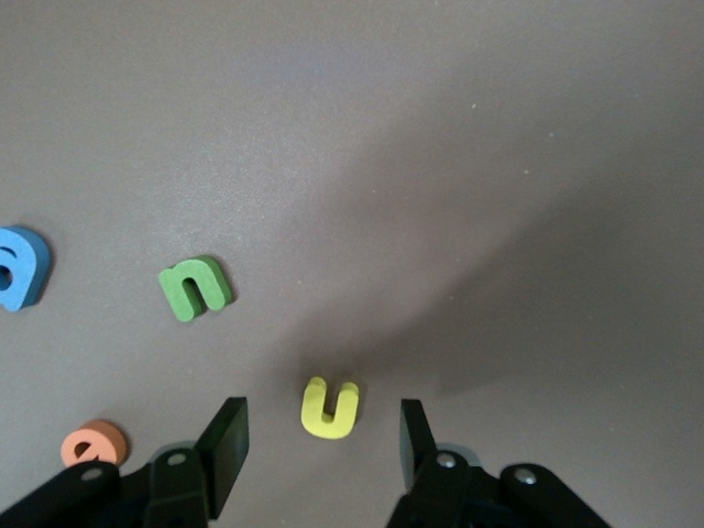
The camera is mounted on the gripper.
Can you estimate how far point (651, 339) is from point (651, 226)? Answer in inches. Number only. 1.9
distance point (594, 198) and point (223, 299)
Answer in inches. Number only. 6.2
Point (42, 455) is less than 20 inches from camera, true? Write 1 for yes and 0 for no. 1
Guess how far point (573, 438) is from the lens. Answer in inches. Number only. 7.4
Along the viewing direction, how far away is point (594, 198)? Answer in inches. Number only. 6.7
